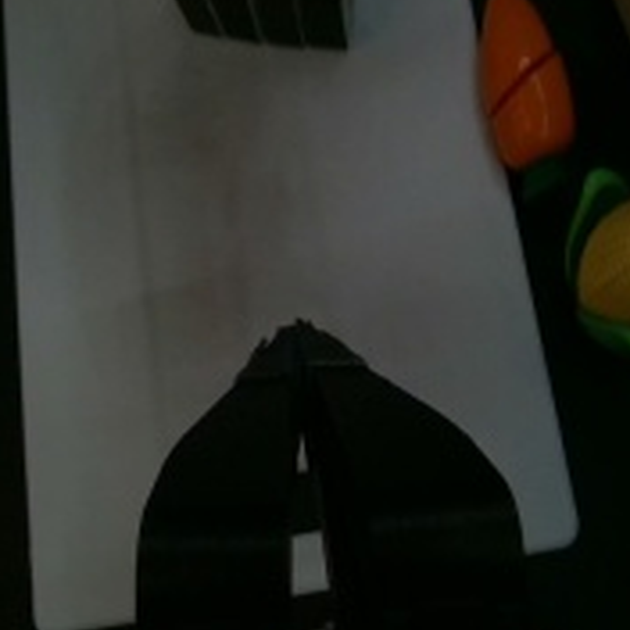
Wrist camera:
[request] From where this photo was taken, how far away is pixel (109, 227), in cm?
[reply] About 31.6 cm from the camera.
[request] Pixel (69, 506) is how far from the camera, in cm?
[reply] Around 29.6 cm.
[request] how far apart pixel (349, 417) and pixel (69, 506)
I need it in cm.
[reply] Just about 25.0 cm.
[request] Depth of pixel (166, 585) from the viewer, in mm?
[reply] About 70 mm from the camera.
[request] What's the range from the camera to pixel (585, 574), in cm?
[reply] Close to 26.0 cm.
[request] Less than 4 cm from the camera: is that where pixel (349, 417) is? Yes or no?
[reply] no
